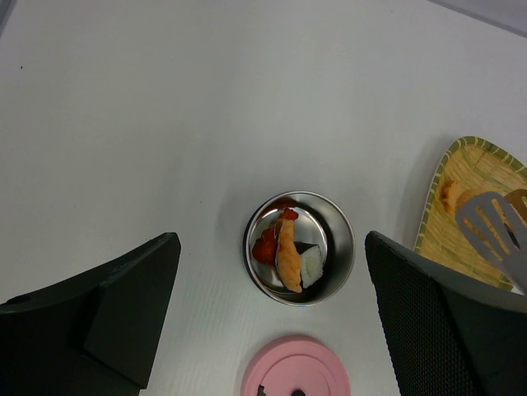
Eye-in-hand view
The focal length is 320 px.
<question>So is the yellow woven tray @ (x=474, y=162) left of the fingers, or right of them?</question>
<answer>right</answer>
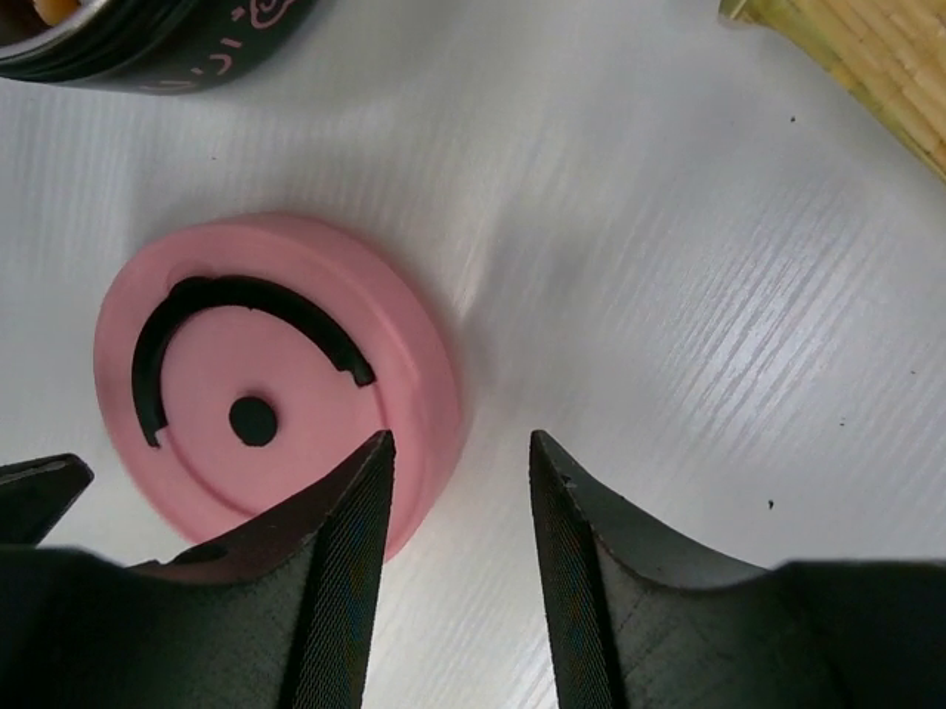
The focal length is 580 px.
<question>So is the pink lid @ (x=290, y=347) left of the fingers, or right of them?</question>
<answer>left</answer>
